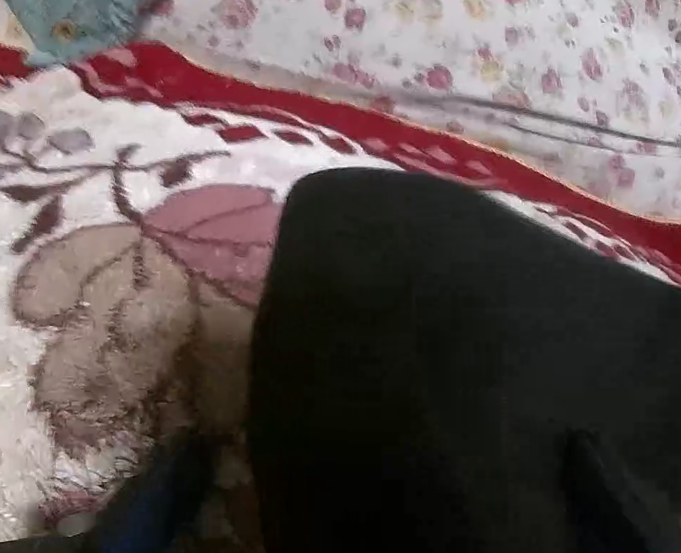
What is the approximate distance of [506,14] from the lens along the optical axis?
0.342 m

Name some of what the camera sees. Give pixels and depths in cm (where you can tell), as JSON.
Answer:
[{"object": "rose-print quilt", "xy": [501, 15], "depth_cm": 34.1}, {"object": "black pants", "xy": [501, 394]}]

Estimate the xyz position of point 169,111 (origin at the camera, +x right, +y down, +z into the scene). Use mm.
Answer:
(-105, -102, 242)

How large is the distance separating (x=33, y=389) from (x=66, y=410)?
0.044 ft

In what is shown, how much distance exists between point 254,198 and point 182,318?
75mm

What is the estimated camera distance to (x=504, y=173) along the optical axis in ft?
1.104

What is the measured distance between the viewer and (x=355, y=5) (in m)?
0.327

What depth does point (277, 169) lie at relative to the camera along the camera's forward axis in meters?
0.217

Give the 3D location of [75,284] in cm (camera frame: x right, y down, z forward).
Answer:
(-8.9, 0.1, 12.9)

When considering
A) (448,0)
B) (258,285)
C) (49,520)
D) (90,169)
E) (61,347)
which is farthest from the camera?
(448,0)

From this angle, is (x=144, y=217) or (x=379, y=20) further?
(x=379, y=20)

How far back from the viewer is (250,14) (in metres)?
0.323

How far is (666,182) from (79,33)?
0.627 meters

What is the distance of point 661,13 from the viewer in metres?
0.359

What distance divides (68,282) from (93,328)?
0.88 inches

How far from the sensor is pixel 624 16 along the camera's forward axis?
0.365 m

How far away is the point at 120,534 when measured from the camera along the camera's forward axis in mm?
61

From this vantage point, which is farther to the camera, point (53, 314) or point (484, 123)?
point (484, 123)
